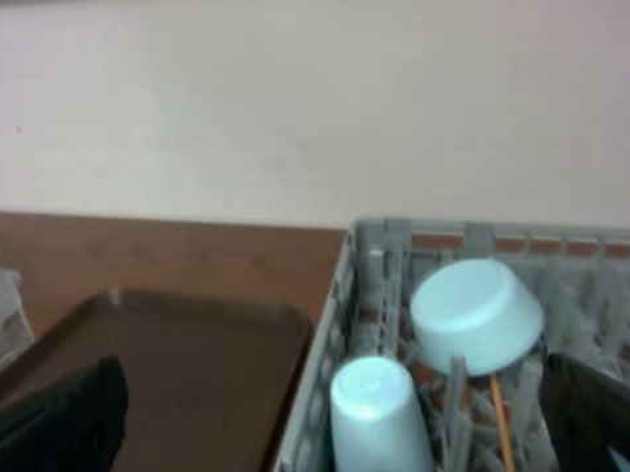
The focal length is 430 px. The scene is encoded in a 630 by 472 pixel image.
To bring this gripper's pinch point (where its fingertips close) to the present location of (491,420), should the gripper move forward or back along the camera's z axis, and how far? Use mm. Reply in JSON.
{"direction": "forward", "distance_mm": 267}

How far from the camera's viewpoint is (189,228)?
74.3 centimetres

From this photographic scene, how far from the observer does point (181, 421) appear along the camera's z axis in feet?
1.300

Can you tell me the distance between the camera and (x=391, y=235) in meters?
0.511

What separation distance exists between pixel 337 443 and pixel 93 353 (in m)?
0.327

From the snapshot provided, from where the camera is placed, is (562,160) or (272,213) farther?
(272,213)

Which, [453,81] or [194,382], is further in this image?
[453,81]

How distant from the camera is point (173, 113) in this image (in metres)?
0.675

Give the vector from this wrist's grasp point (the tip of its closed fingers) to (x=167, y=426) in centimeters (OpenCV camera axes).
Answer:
(-13.7, 14.1, 29.7)

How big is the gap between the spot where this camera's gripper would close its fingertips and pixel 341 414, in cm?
20.2

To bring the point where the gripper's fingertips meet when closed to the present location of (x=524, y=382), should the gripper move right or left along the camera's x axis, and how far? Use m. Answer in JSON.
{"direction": "right", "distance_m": 0.157}

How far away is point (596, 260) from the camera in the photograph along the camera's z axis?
45.6cm

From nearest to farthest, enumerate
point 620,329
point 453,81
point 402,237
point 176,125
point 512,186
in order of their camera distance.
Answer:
point 620,329, point 402,237, point 453,81, point 512,186, point 176,125

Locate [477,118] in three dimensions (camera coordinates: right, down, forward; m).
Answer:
(0.223, -0.162, 0.579)

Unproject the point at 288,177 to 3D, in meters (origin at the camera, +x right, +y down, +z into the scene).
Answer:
(-0.043, -0.093, 0.684)

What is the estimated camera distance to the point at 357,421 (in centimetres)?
27.1

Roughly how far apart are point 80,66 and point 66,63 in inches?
1.03

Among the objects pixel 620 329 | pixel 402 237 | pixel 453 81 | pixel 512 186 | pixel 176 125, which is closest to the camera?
pixel 620 329

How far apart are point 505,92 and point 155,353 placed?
1.781 ft

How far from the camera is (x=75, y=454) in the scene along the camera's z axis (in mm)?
83

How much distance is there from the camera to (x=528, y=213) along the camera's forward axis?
0.625 m

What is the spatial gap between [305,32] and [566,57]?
0.337 metres

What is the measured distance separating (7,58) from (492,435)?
0.864m

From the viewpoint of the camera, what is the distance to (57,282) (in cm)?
61.9

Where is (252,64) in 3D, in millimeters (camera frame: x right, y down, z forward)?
(-89, -246, 612)

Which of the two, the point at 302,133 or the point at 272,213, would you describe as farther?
the point at 272,213

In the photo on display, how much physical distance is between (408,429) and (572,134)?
481 mm
